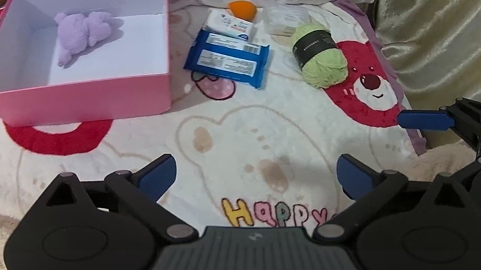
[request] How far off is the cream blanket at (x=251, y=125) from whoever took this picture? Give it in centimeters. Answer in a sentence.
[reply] The cream blanket lies at roughly 38.6 centimetres from the camera.
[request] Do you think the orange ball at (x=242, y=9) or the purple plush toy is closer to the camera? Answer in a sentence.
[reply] In the depth comparison of the orange ball at (x=242, y=9) and the purple plush toy, the closer one is the purple plush toy.
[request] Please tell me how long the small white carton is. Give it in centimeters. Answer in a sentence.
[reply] The physical length of the small white carton comes to roughly 8.5 centimetres.
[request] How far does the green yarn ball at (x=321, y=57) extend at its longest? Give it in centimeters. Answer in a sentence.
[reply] A ruler laid along the green yarn ball at (x=321, y=57) would read about 12.0 centimetres.
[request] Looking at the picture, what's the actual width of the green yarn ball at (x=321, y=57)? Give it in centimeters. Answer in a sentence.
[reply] The physical width of the green yarn ball at (x=321, y=57) comes out to 7.3 centimetres.
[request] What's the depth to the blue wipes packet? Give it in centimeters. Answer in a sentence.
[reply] The blue wipes packet lies at roughly 41.6 centimetres from the camera.
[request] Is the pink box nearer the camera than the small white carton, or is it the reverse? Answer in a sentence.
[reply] In this photo, of the pink box and the small white carton, the one closer to the camera is the pink box.
